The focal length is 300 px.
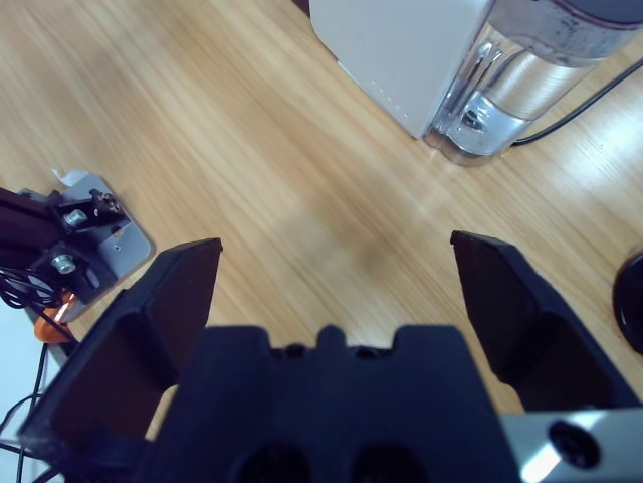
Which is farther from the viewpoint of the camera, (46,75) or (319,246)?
(46,75)

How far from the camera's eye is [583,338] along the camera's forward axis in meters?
0.063

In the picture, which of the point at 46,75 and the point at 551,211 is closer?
the point at 551,211

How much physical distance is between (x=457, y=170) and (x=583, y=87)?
178mm

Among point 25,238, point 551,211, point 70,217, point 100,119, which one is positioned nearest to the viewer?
point 25,238

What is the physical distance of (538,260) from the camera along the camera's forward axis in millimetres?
286

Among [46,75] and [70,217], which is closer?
[70,217]

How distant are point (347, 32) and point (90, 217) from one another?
292 millimetres

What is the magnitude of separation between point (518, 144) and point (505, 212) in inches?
2.97

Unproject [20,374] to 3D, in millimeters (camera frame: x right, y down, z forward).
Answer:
(-296, 114, 274)

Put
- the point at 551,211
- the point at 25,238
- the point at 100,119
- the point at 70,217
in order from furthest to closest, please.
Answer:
the point at 100,119, the point at 551,211, the point at 70,217, the point at 25,238

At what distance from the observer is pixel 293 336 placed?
0.276 m

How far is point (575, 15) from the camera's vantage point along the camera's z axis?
0.140 meters

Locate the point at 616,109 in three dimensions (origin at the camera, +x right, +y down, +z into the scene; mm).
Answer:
(313, -160, 314)

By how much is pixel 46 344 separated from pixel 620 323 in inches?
21.33

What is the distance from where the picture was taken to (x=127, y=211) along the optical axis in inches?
11.74

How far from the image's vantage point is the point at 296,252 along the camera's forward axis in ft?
0.952

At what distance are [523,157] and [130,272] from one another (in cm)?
40.7

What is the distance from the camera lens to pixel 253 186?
0.994ft

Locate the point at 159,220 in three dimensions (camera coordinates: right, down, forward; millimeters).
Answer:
(-170, -35, 297)

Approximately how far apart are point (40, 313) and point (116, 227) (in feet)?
0.303

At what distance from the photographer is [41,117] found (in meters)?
0.320

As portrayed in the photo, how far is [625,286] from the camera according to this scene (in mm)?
274
